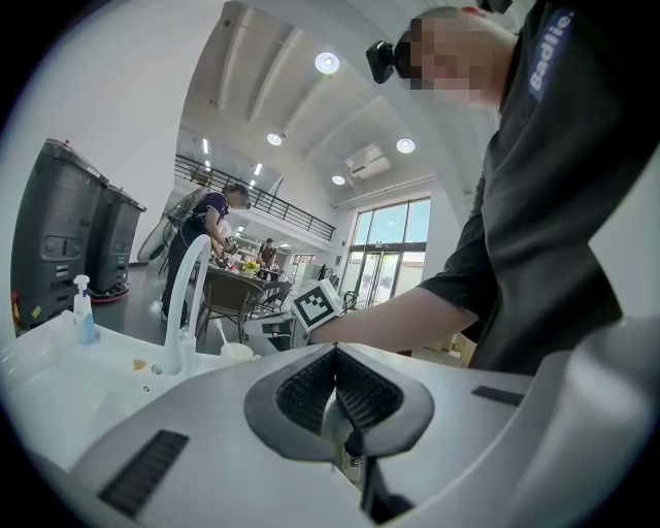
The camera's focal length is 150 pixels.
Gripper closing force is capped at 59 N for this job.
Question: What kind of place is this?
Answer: It is a bright, high-ceilinged indoor room with a sink in the foreground and a railed upper level.

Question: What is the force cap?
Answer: 59 N

Question: Pixel (263,230) is how far from the camera? Reply in plain English.
Answer: The camera sees pixel (263,230) at a depth of 5.9m.

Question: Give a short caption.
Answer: A gripper's fisheye view of a person in a dark shirt working beside a white sink.

Question: Which sits further from the lens, pixel (393,339) or the cup at (235,352)? Reply in plain English.
Answer: Of the cup at (235,352) and pixel (393,339), the camera is farther from the cup at (235,352).

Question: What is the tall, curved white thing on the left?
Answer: It is a faucet.

